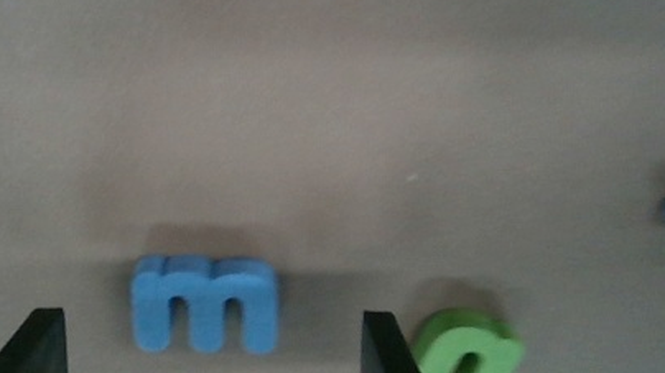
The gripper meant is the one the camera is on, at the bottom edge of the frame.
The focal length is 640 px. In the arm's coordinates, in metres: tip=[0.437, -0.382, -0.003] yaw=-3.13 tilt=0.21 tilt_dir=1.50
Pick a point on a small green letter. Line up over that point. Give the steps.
Small green letter: at (465, 347)
Going straight down, the gripper lands at: (212, 357)
Error right in the picture ≈ 0.064 m
Error up in the picture ≈ 0.003 m
Picture right, in the arm's axes = (cos(yaw), sin(yaw)) = (cos(-3.13), sin(-3.13)) = (-1.000, -0.012)
Picture up, in the arm's axes = (-sin(yaw), cos(yaw)) = (0.012, -1.000)
Move = error right * picture right + error up * picture up = 0.064 * (-1.000, -0.012) + 0.003 * (0.012, -1.000) = (-0.064, -0.004) m
Target = tip + move = (0.437, -0.382) + (-0.064, -0.004) = (0.373, -0.386) m
Distance to move = sqrt((-0.064)^2 + (-0.004)^2) = 0.064 m
Lined up already (within 0.02 m)? 0.064 >= 0.02, so no
